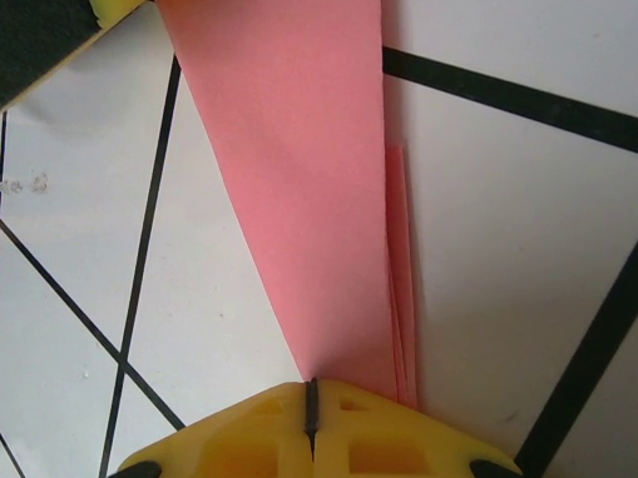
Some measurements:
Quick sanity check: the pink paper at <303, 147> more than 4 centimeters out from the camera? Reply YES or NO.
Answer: YES
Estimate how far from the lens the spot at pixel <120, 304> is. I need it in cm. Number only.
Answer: 14.1
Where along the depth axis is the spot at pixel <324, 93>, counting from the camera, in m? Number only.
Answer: 0.088
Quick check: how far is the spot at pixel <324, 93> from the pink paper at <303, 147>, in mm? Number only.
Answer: 11
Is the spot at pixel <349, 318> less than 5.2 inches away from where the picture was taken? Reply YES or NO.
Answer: YES
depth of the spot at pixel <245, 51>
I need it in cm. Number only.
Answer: 9.8
